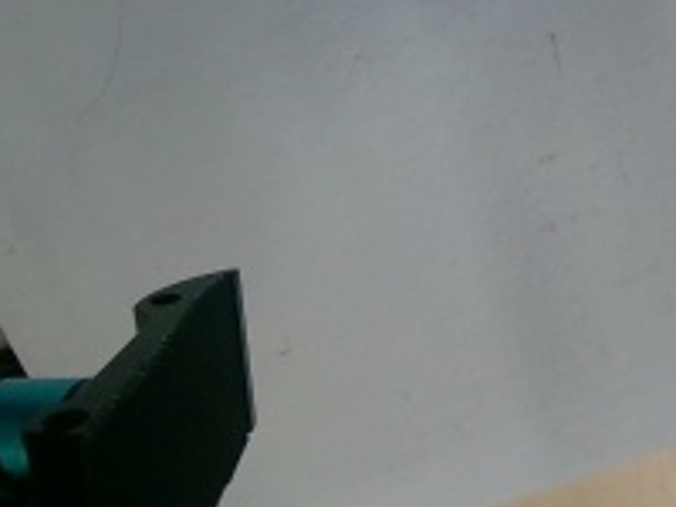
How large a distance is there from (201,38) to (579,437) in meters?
0.220

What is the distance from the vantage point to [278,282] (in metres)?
0.295

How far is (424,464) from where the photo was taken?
314mm

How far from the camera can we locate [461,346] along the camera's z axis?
0.297 meters

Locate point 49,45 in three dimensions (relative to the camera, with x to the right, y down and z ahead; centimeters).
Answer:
(-9.9, -7.3, 27.6)

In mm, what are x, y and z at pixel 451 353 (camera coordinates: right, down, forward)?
(47, 41, 299)

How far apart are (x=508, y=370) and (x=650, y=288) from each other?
0.067m

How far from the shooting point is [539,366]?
0.298 metres

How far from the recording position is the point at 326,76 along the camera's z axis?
271 mm

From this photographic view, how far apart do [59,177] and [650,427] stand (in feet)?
0.848

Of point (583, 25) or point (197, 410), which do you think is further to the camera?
point (583, 25)

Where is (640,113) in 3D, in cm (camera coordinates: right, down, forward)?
(11.5, -5.3, 26.5)

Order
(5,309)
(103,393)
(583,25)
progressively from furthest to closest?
(5,309)
(583,25)
(103,393)

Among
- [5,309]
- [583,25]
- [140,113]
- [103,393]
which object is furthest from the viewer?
[5,309]

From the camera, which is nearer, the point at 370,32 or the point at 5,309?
the point at 370,32

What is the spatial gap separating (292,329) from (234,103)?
0.296 feet

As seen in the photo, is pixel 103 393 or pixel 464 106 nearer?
pixel 103 393

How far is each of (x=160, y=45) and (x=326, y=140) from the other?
0.216ft

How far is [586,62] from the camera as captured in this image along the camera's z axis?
0.859 feet

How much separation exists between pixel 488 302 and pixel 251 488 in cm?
13.0

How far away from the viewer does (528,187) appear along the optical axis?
0.907 ft

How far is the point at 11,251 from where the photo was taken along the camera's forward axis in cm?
29.9

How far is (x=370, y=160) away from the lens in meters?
0.278
